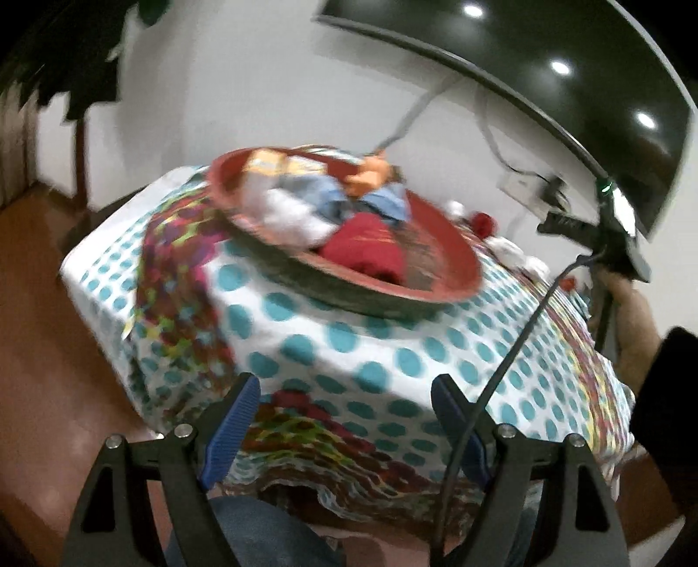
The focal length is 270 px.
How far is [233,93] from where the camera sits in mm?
497

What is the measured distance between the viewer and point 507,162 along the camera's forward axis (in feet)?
1.531

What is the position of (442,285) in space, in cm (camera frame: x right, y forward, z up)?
(10.7, 28.2, 1.7)

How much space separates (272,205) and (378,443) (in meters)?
0.230

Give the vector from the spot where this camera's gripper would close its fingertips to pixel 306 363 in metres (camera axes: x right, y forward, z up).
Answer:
(-0.025, 0.042, -0.006)

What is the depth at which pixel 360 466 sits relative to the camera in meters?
0.281

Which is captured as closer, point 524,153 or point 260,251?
point 260,251

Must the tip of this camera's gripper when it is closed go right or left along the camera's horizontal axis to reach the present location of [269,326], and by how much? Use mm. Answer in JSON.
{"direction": "left", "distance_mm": 48}

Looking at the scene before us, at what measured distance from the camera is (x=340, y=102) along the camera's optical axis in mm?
482

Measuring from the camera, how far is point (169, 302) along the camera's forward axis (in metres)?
0.213

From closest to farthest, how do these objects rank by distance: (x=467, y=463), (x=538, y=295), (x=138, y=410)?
(x=467, y=463), (x=138, y=410), (x=538, y=295)

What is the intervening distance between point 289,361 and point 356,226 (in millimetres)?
118

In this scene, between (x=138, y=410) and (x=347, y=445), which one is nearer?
(x=347, y=445)

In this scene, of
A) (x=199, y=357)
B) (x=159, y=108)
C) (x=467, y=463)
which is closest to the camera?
(x=467, y=463)

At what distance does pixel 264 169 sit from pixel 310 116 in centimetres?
43.7

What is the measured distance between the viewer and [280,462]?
341 millimetres

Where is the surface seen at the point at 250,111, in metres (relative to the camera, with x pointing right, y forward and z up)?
(-0.239, 0.526, 0.482)

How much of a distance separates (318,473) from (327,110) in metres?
0.725

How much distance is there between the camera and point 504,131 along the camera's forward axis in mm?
425

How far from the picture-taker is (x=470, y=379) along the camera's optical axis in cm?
19.2

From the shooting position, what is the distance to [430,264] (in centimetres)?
31.0

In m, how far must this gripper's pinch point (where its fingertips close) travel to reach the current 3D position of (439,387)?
0.049

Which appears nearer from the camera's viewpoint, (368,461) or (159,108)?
(368,461)

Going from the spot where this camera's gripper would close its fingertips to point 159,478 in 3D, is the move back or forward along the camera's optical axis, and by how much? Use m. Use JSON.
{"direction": "back", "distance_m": 0.076}

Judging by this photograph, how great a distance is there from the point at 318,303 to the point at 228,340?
0.074 meters

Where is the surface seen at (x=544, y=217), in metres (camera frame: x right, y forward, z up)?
(0.495, 0.505, 0.208)

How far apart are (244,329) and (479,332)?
217mm
